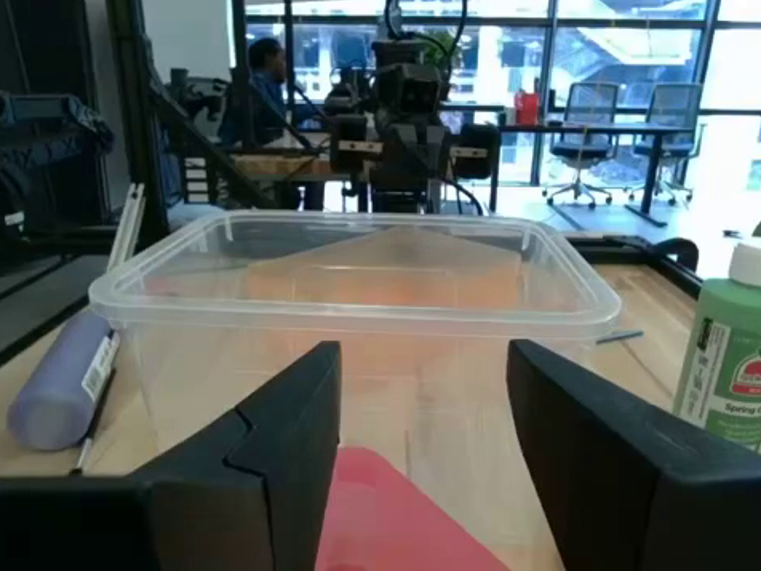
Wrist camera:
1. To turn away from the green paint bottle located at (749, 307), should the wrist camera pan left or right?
left
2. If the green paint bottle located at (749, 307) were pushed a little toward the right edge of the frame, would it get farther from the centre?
yes
